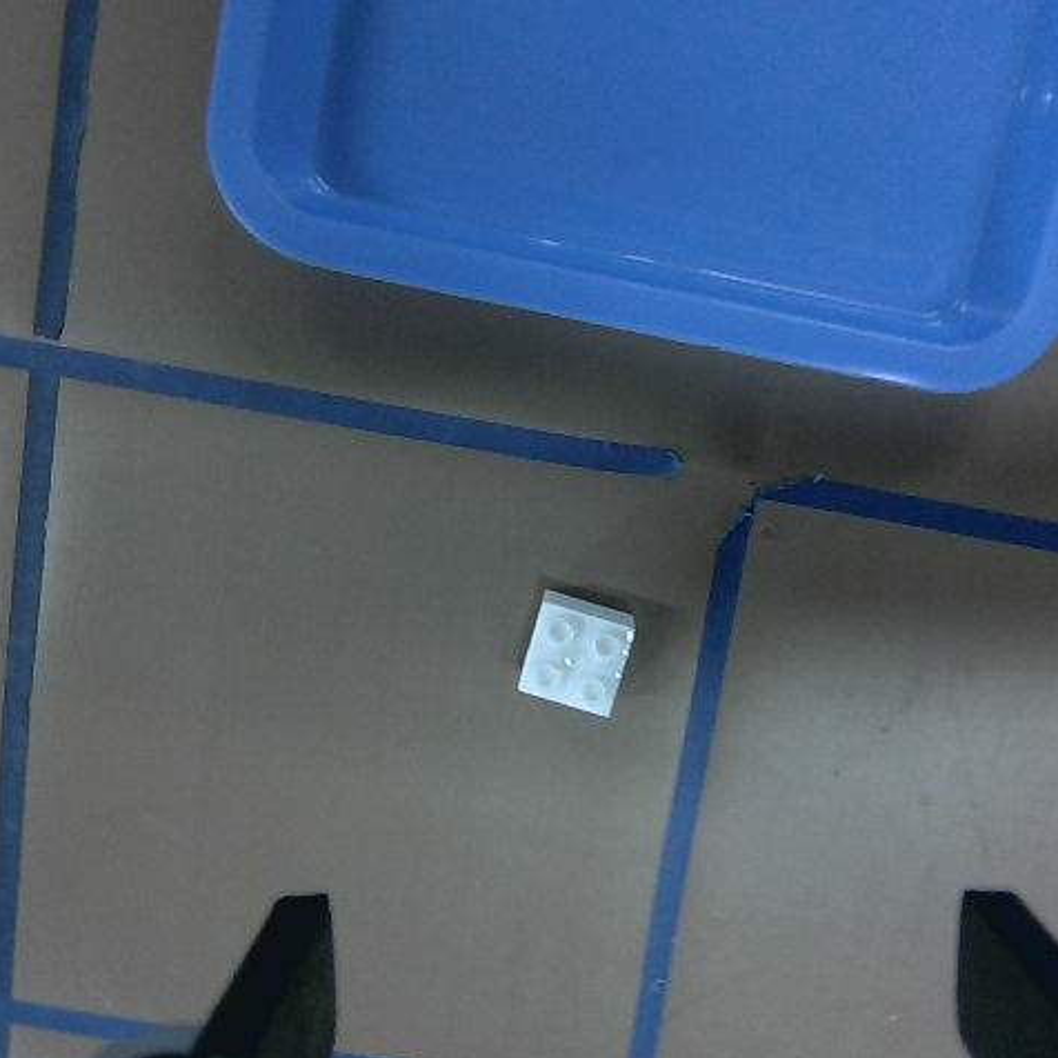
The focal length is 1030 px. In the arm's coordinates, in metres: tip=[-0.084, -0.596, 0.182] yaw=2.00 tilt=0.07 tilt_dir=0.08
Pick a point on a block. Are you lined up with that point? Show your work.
Block: at (579, 656)
Spot straight below the gripper: (620, 619)
Offset right in the image ≈ -0.014 m
Offset up in the image ≈ -0.012 m
Image right, in the arm's axes = (cos(yaw), sin(yaw)) = (cos(2.00), sin(2.00)) = (-0.416, 0.909)
Image up, in the arm's axes = (-sin(yaw), cos(yaw)) = (-0.909, -0.416)
Move = offset right × image right + offset up × image up = -0.014 × (-0.416, 0.909) + (-0.012) × (-0.909, -0.416) = (0.017, -0.008) m
Goal = tip + move = (-0.084, -0.596) + (0.017, -0.008) = (-0.067, -0.604) m
Distance to move = √(0.017² + (-0.008)²) = 0.019 m
Lined up (within 0.02 m)? 0.019 < 0.02, so yes
